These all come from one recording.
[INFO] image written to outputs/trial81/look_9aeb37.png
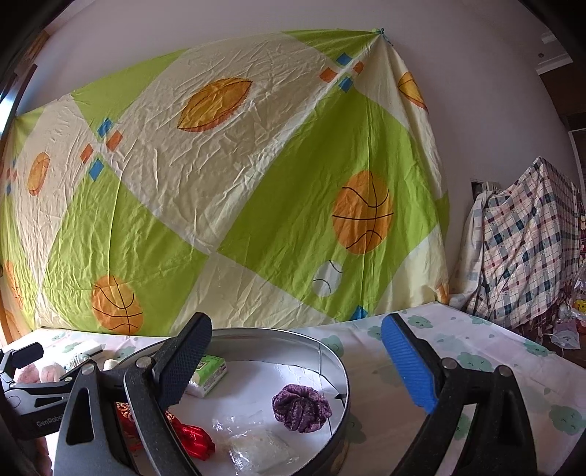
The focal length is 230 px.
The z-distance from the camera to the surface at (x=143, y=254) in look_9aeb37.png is 35 centimetres.
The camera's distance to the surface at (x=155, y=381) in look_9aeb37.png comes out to 6 centimetres.
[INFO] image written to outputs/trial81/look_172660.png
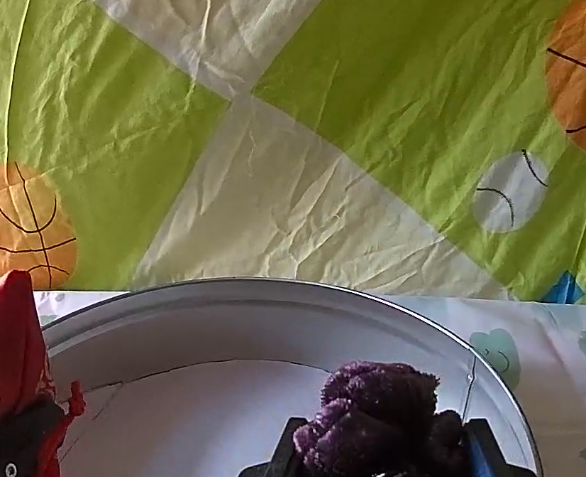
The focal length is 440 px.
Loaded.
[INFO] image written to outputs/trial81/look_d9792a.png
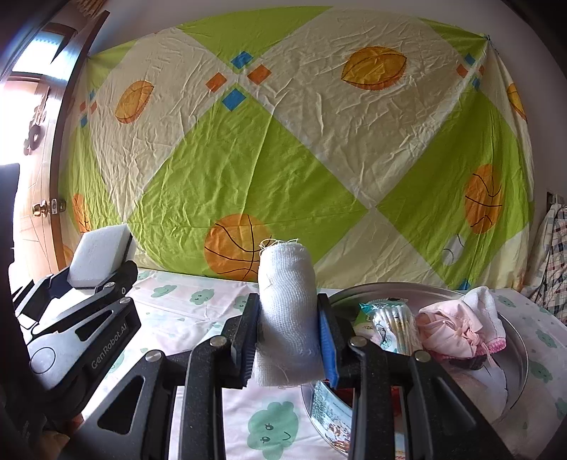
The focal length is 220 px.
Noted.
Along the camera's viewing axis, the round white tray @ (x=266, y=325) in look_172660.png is 26 centimetres out.
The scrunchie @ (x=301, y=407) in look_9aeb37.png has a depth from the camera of 18 centimetres.
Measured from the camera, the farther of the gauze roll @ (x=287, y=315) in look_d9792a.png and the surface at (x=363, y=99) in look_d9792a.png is the surface at (x=363, y=99) in look_d9792a.png.
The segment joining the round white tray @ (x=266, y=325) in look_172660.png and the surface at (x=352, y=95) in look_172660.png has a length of 18 centimetres.
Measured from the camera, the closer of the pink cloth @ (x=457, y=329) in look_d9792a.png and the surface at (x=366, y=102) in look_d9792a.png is the pink cloth @ (x=457, y=329) in look_d9792a.png.
